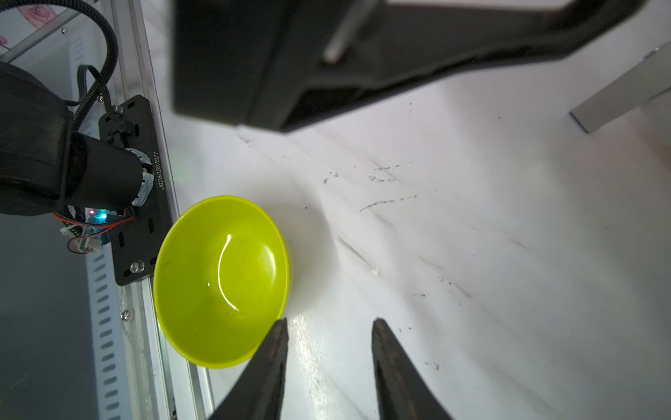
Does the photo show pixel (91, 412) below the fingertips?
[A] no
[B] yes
B
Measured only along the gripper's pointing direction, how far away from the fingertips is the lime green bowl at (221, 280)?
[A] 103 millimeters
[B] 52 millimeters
A
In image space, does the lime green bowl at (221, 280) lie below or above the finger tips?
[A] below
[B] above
B
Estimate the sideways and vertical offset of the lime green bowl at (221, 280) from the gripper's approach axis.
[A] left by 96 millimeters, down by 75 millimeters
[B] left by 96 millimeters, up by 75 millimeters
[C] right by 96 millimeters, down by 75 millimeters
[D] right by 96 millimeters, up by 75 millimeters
A
